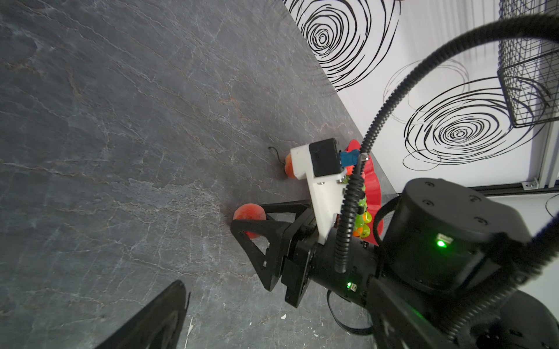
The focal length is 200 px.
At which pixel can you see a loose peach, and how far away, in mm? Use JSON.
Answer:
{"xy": [249, 213], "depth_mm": 238}

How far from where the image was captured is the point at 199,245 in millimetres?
219

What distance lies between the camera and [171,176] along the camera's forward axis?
8.22 inches

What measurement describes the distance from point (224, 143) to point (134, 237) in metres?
0.138

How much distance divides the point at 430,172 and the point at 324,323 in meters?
0.712

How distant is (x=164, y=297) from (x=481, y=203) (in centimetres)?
18.9

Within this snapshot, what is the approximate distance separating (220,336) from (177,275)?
0.087m

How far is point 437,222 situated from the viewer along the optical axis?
0.117 metres

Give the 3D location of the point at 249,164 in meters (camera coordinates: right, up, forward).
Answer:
(-0.041, 0.017, 0.288)

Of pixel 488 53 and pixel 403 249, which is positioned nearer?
pixel 403 249

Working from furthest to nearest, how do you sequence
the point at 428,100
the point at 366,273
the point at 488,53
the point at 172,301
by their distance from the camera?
1. the point at 428,100
2. the point at 488,53
3. the point at 366,273
4. the point at 172,301

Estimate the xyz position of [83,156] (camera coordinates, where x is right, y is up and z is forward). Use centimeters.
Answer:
(-16.1, 1.6, 16.2)

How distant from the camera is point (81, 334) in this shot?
0.147 metres

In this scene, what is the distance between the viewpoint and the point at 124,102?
0.617ft

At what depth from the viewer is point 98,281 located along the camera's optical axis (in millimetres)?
158

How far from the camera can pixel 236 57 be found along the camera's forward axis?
0.299 metres

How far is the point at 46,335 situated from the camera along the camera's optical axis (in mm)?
136

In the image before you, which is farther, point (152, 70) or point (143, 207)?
point (152, 70)
